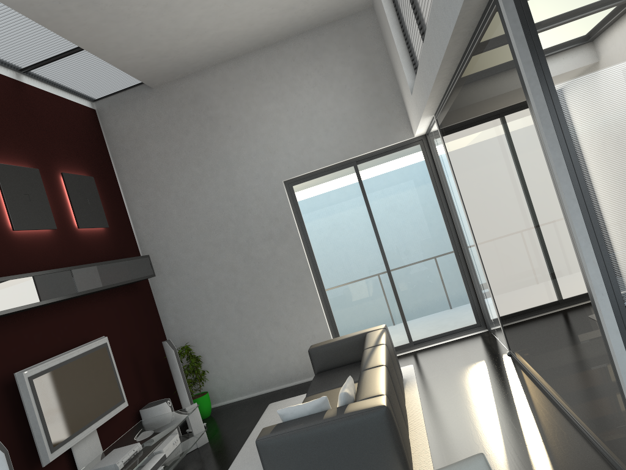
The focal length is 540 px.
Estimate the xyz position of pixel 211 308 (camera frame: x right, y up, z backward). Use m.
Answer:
(-1.42, -1.03, -7.55)

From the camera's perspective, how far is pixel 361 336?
235 inches

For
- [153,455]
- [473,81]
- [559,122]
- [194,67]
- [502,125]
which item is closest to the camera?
[559,122]

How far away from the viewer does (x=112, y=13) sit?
5286mm

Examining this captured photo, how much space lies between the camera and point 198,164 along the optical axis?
7.51 m

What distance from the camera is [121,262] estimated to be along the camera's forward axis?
645 centimetres

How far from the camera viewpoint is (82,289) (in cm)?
550

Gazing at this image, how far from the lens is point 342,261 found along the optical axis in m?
7.39

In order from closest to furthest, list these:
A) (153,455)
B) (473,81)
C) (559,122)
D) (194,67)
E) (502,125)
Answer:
(559,122), (502,125), (473,81), (153,455), (194,67)

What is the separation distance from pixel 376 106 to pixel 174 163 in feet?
9.45

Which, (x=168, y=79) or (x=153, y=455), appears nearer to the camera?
(x=153, y=455)

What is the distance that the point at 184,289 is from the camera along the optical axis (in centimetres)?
759

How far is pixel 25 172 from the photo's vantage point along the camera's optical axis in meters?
5.59

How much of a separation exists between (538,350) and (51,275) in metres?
4.36

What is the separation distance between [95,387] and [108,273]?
1.28 m

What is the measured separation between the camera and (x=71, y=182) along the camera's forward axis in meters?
6.38

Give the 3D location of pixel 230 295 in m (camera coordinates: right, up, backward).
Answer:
(-1.14, -0.84, -7.50)

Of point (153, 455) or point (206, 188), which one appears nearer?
point (153, 455)

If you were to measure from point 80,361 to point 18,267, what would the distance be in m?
1.08

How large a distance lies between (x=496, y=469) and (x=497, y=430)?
595mm

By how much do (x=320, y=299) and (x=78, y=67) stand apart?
4.17 meters

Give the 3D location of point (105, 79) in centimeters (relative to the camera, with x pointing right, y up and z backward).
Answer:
(-270, 202, -706)

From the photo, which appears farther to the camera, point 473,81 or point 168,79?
point 168,79
